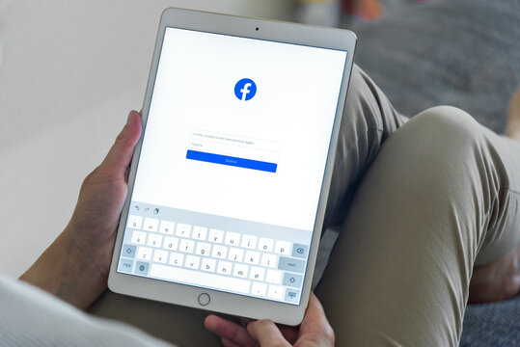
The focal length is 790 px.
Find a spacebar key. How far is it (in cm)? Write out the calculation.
Location: (200, 279)
Edge pixels: (150, 270), (249, 286)
Span in pixels = √((249 - 150)² + (286 - 270)²) = 100 px
Actual span ≈ 8.6 cm
Distance from the camera = focal length × actual span / span in pixels = 790 × 8.6 / 100 = 67.9 cm
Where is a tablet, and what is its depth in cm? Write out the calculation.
Location: (232, 165)
Edge pixels: (201, 306), (264, 20)
Span in pixels = √((264 - 201)² + (306 - 20)²) = 293 px
Actual span ≈ 25.3 cm
Distance from the camera = focal length × actual span / span in pixels = 790 × 25.3 / 293 = 68.2 cm
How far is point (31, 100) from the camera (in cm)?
95.4
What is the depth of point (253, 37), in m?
0.694
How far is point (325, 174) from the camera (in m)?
0.676
